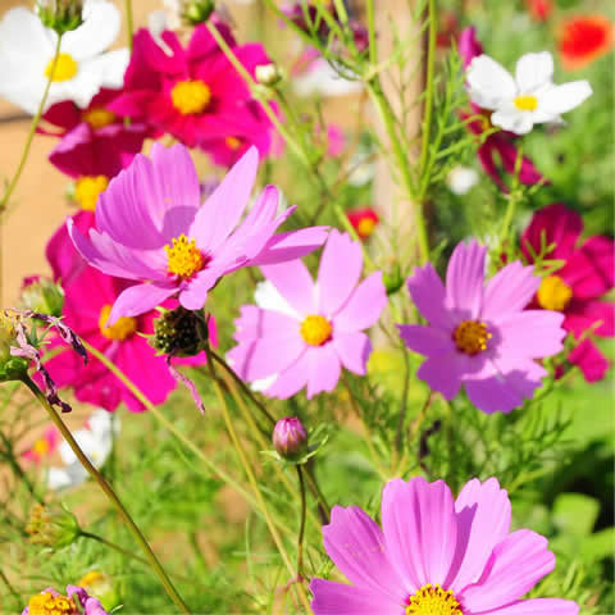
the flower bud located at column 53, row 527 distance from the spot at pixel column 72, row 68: 22 centimeters
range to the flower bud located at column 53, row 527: 46 centimeters
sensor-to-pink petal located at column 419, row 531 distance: 40 centimeters
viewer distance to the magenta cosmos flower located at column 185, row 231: 46 centimeters
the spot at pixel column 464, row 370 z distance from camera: 51 centimeters
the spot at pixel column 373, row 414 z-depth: 54 centimeters
